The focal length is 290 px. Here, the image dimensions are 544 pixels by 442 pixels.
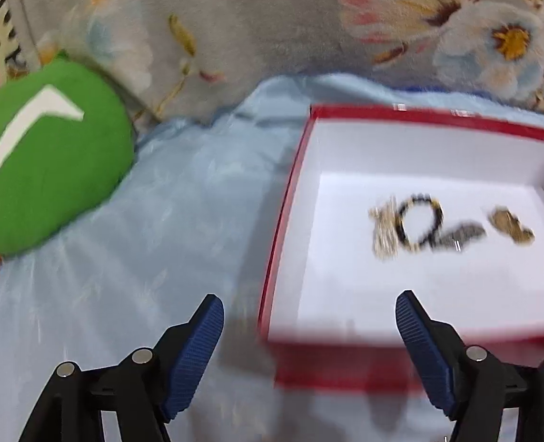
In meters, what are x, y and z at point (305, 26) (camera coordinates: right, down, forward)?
(0.037, -0.257, 0.324)

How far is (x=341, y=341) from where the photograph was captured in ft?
0.377

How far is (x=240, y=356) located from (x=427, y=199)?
0.793 ft

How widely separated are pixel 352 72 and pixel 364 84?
6.9cm

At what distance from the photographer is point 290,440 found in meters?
0.154

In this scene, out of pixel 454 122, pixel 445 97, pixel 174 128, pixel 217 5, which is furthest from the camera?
pixel 174 128

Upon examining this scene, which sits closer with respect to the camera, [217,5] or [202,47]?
[217,5]

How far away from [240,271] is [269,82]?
26.3 centimetres

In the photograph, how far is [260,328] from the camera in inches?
4.95

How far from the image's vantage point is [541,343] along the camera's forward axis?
92 millimetres

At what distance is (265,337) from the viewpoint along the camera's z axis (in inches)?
4.83

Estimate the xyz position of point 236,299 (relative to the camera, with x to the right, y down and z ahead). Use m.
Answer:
(-0.031, 0.066, 0.242)

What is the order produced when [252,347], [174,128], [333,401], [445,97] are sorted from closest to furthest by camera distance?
[333,401] < [252,347] < [445,97] < [174,128]

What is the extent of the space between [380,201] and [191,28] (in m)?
0.336

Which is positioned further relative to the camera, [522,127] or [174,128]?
[174,128]

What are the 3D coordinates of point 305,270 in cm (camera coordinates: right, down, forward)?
(2.9, 4.3, 25.3)

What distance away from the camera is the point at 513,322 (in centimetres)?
17.2

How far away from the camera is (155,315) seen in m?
0.237

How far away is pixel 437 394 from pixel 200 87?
46.0cm

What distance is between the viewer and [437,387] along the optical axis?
0.062m

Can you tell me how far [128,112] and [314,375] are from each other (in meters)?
0.481

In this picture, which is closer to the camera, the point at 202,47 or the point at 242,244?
the point at 242,244

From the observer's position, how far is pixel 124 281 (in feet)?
0.874
